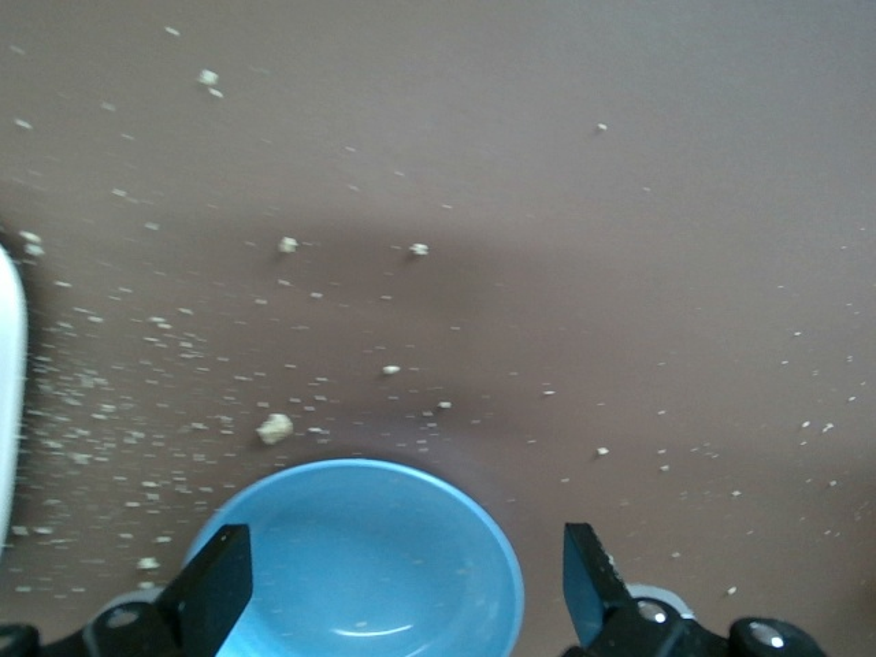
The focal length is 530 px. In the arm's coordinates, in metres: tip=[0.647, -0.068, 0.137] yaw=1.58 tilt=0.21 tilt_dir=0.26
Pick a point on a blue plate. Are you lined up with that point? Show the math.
Blue plate: pixel (378, 561)
Where the gripper would land: (410, 371)
Gap right in the picture ≈ -0.023 m
Gap up in the picture ≈ -0.122 m
Picture right, in the arm's axes = (cos(yaw), sin(yaw)) = (cos(1.58), sin(1.58)) = (-0.009, 1.000)
Picture up, in the arm's axes = (-sin(yaw), cos(yaw)) = (-1.000, -0.009)
Move = gap right × picture right + gap up × picture up = -0.023 × (-0.009, 1.000) + (-0.122) × (-1.000, -0.009) = (0.122, -0.022) m
Target = tip + move = (0.647, -0.068) + (0.122, -0.022) = (0.769, -0.090) m
Distance to move = √(0.122² + (-0.022)²) = 0.124 m
Lined up (within 0.02 m)? 0.124 ≥ 0.02, so no
